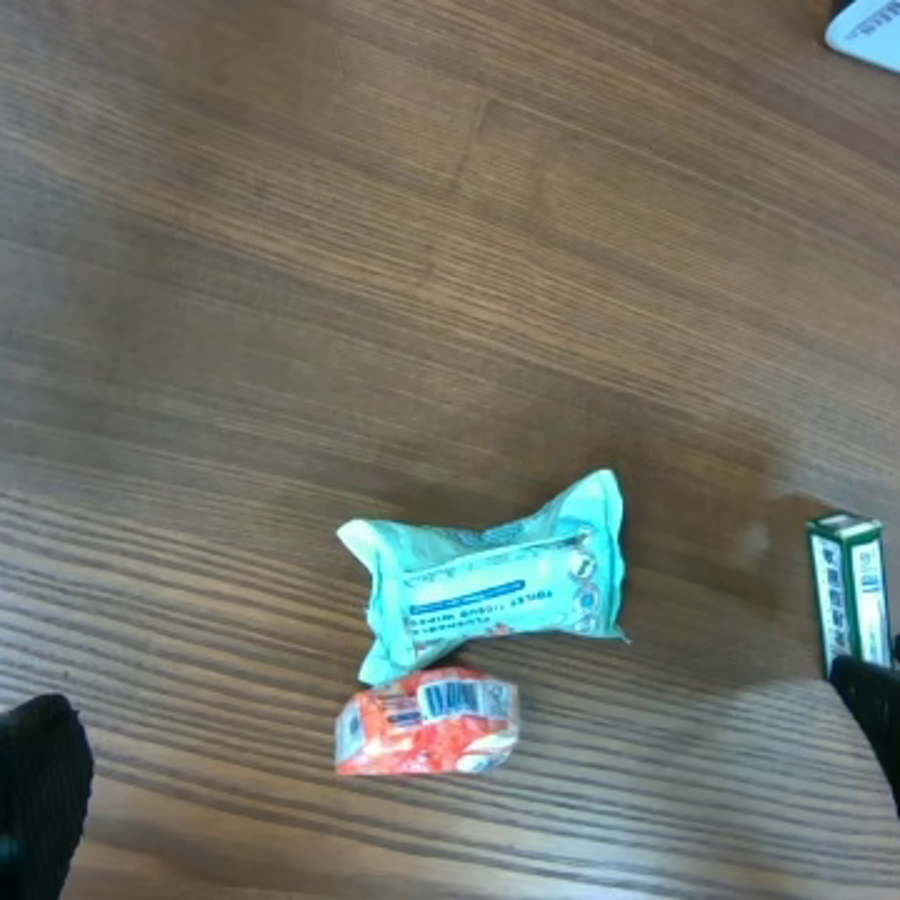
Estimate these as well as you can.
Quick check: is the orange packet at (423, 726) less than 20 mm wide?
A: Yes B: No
B
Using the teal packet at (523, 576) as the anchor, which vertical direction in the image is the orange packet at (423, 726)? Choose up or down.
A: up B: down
B
